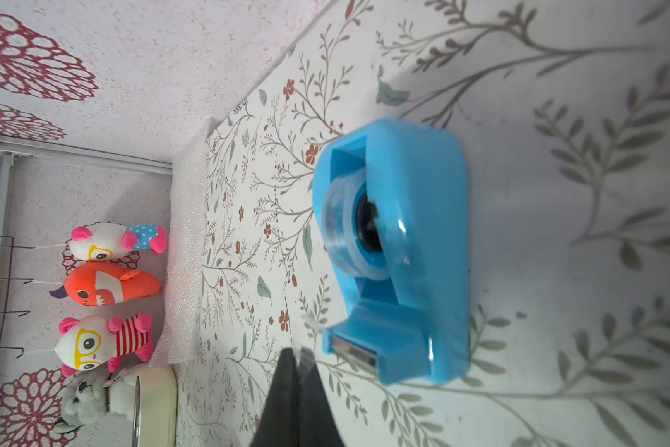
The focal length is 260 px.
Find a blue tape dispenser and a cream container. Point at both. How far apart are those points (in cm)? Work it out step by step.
Blue tape dispenser: pixel (422, 271), depth: about 9.3 cm
Cream container: pixel (157, 408), depth: about 53.4 cm
Difference in the image plane: about 48.1 cm
Depth difference = 53.4 - 9.3 = 44.1 cm
Distance = sqrt(difference in the image plane^2 + depth difference^2) = sqrt(48.1^2 + 44.1^2) = 65.3 cm
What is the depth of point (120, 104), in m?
0.442
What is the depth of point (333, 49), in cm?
19.0
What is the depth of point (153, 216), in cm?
77.1
